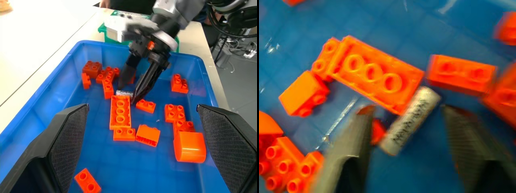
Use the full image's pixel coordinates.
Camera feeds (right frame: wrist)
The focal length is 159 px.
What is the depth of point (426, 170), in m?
0.105
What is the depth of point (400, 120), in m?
0.106
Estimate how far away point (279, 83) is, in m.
0.153
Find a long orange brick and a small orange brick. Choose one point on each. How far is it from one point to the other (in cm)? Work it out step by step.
Long orange brick: pixel (373, 78), depth ≈ 11.3 cm
Small orange brick: pixel (298, 94), depth ≈ 12.6 cm
Offset in the image plane ≈ 6.2 cm
Depth offset = 12.6 - 11.3 = 1.3 cm
Distance = sqrt(offset in the image plane^2 + depth offset^2) = sqrt(6.2^2 + 1.3^2) = 6.3 cm
